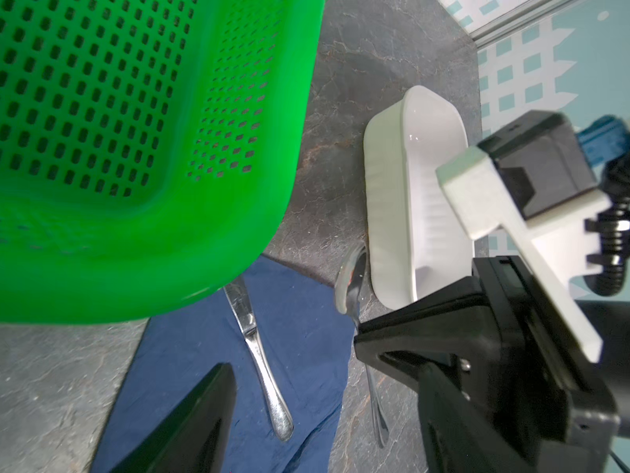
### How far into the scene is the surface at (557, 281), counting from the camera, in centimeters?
10.3 centimeters

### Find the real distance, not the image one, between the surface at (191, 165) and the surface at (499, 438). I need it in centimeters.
18.3 centimeters

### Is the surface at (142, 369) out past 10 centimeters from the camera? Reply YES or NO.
YES

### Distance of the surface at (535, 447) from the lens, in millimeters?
102 millimeters

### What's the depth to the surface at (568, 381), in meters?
0.096 meters

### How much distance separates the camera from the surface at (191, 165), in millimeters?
168 millimeters

